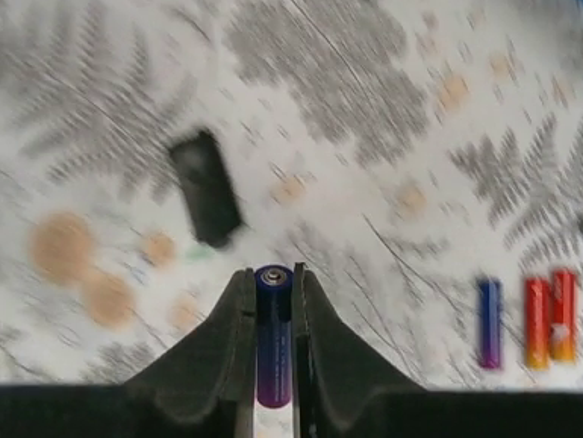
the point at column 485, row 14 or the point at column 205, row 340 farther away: the point at column 485, row 14
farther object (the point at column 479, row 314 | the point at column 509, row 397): the point at column 479, row 314
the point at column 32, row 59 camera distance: 33.5 cm
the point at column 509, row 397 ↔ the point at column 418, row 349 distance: 27.0 cm
